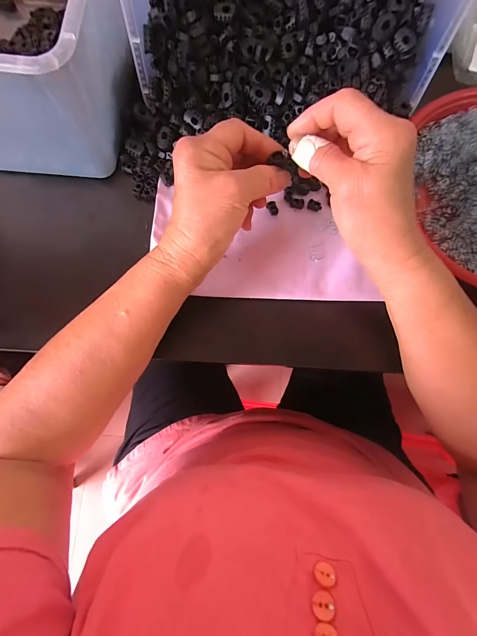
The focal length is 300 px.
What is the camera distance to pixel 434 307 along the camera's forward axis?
22.5 centimetres

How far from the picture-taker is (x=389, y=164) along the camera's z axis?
0.630 feet

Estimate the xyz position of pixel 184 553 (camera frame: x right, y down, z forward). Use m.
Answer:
(-0.033, 0.141, 0.182)

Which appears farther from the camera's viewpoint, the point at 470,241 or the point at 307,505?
the point at 470,241

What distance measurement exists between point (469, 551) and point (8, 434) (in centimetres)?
31.9

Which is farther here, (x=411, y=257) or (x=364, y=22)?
(x=364, y=22)

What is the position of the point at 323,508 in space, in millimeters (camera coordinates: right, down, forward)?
(58, 129, 206)

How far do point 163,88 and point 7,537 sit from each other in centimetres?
40.3

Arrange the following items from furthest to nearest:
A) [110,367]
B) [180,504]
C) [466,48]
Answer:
[466,48] → [110,367] → [180,504]

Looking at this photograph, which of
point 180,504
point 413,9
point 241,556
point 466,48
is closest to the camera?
point 241,556

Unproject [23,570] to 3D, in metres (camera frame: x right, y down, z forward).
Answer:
(-0.121, 0.142, 0.171)

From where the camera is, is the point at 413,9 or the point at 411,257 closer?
the point at 411,257

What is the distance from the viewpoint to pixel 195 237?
225 mm

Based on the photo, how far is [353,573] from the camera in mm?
178

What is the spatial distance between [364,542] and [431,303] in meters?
0.166

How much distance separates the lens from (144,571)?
17.4cm

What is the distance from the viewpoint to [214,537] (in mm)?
190

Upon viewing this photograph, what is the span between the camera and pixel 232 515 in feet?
0.666

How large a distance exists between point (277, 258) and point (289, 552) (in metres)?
0.243

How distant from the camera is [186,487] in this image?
22.0 cm

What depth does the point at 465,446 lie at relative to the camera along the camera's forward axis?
0.248 metres

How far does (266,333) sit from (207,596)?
0.198 m

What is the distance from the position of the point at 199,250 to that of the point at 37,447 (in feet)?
0.630
